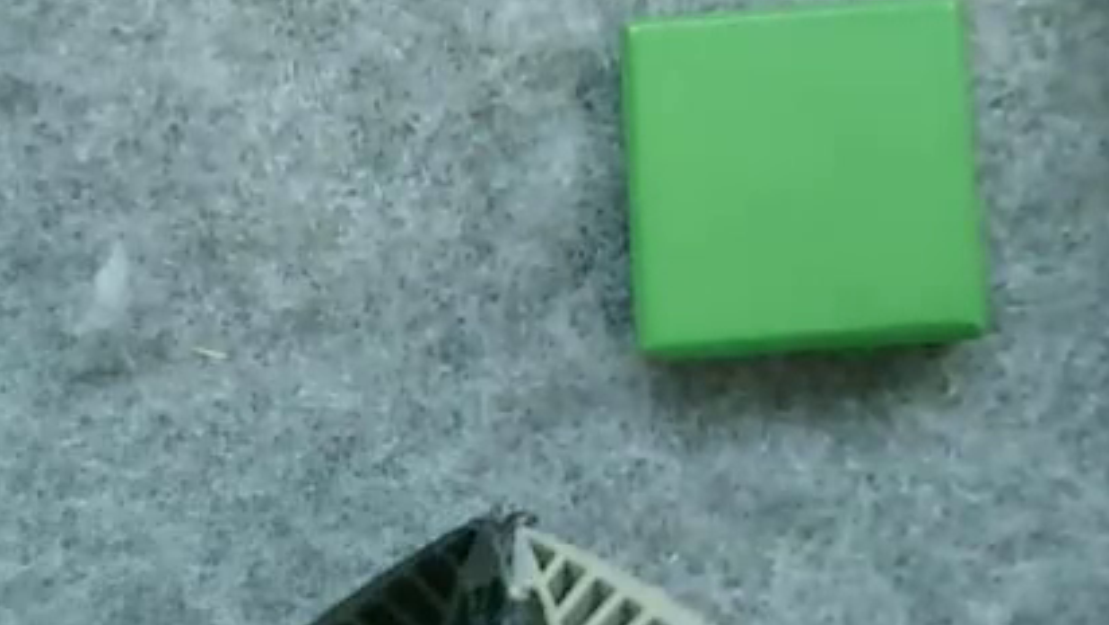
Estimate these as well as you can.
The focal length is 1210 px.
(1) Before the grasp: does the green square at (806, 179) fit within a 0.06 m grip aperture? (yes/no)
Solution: yes
